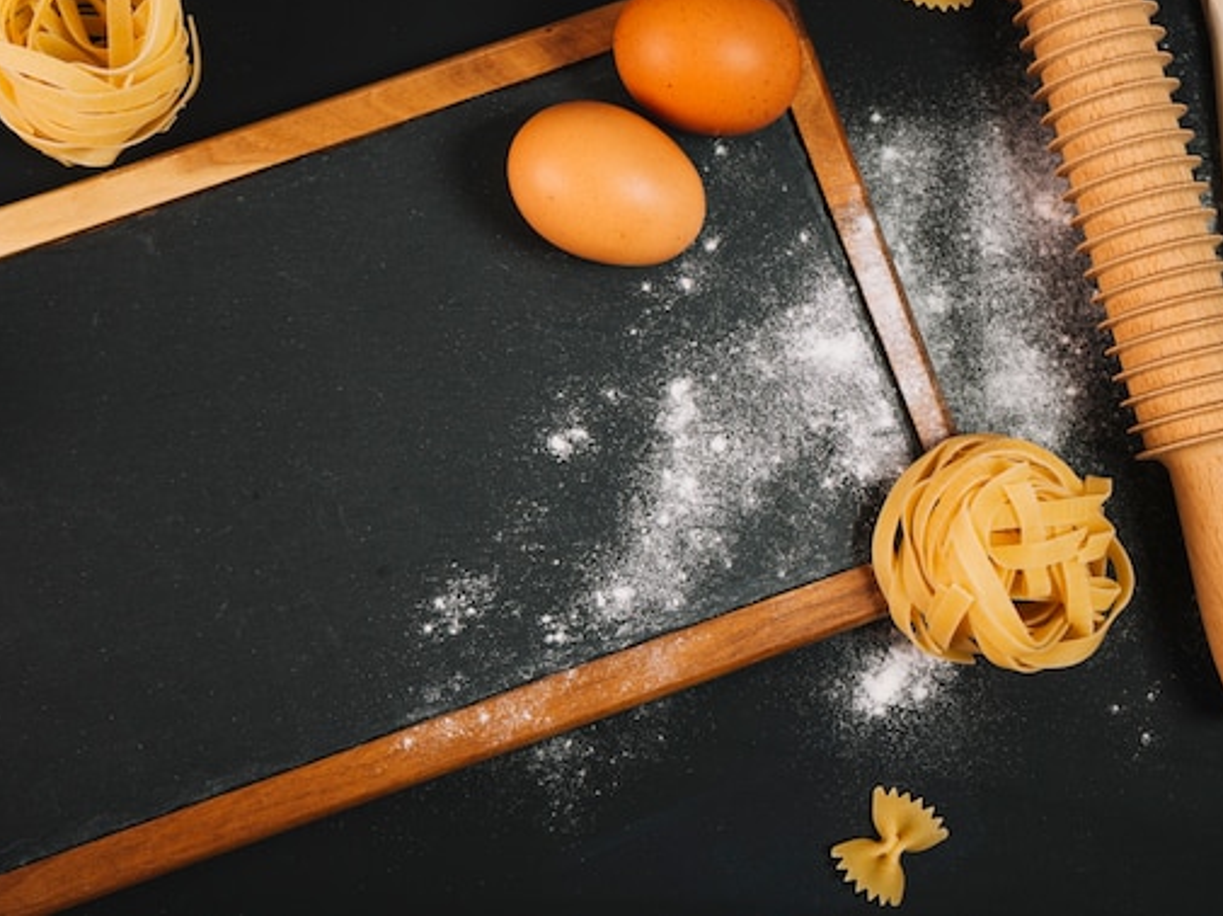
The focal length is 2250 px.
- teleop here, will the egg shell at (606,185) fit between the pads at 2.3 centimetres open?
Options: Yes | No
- No
